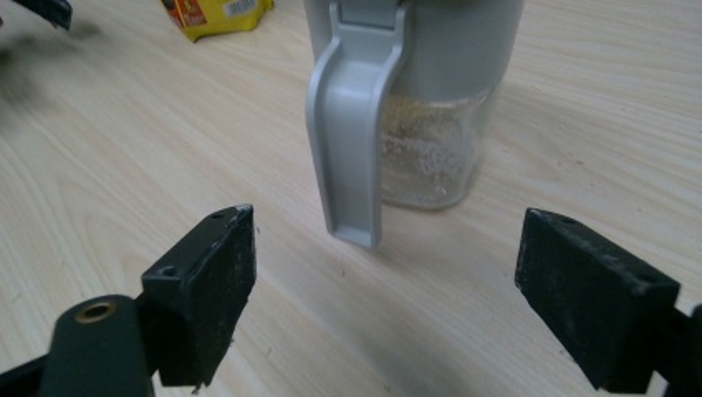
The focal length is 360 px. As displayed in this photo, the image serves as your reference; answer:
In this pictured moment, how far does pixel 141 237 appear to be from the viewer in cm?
18.5

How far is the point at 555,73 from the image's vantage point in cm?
23.2

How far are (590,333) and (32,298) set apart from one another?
0.732ft

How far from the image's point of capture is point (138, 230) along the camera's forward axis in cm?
18.8

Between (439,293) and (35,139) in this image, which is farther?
(35,139)

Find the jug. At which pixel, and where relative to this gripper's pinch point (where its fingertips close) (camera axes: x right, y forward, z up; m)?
(429, 100), offset (0.019, 0.013, 0.041)

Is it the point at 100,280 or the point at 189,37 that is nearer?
the point at 100,280

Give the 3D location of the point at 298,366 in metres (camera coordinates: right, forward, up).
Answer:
(-0.020, 0.140, -0.066)

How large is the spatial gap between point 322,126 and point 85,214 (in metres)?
0.166

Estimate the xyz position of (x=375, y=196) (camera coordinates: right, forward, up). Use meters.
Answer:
(0.008, 0.123, 0.001)

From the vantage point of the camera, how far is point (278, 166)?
206mm

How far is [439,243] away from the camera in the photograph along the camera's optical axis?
16.7cm

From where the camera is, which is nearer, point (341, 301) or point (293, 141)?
point (341, 301)

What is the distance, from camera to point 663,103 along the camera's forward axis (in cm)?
20.7

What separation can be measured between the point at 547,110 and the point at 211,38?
0.264 metres

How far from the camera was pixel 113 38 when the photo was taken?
320mm

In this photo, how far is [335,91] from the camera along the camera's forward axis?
0.107 m

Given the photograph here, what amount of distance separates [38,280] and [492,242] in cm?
21.9
